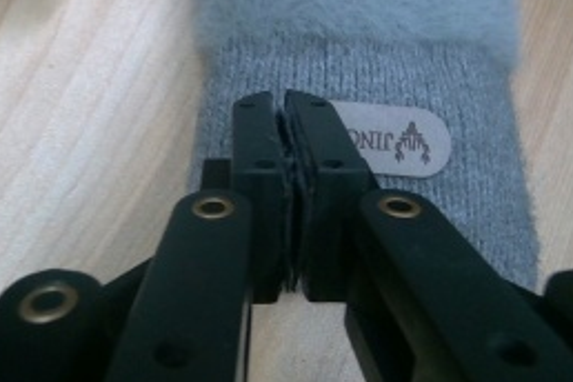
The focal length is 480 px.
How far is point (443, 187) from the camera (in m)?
0.109
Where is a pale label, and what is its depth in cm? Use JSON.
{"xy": [389, 138], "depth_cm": 11.2}
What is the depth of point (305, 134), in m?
0.094
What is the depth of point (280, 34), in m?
0.124
